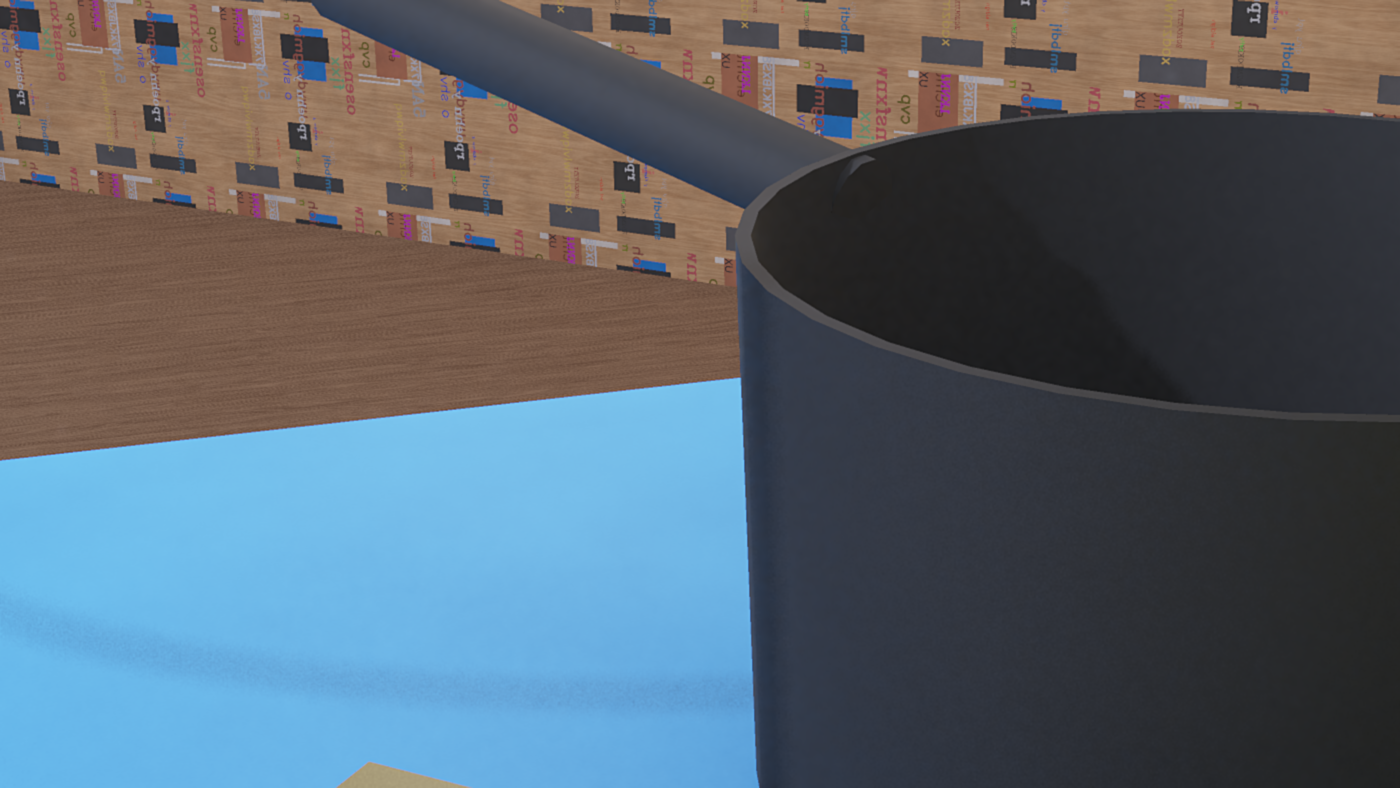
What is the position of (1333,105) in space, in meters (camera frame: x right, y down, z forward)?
(0.756, -0.344, 2.661)

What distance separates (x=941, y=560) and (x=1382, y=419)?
75 mm

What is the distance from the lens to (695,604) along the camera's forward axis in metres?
0.535

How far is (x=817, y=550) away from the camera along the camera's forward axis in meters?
0.389

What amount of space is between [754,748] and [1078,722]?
0.411ft

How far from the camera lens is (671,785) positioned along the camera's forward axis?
45.6 centimetres

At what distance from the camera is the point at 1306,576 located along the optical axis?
33.5 centimetres

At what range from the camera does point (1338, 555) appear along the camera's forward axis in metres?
0.333

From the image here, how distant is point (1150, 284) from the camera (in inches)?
20.54

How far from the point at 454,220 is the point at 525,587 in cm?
283.4

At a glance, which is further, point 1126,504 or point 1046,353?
point 1046,353

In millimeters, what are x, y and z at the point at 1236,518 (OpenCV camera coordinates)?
(80, 19, 334)

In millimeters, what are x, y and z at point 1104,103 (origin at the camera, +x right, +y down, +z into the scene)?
(507, -364, 2798)

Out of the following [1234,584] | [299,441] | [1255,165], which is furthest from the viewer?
[299,441]

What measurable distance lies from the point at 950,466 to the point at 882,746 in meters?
0.059

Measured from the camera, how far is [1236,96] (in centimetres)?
271.4

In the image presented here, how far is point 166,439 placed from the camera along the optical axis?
2.628m

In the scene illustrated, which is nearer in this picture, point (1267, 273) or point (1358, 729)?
point (1358, 729)

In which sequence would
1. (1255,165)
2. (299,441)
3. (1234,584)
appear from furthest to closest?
(299,441), (1255,165), (1234,584)

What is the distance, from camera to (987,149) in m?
0.502

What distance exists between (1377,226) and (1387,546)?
0.624ft

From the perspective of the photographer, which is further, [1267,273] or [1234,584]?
[1267,273]

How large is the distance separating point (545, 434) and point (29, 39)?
10.612 feet
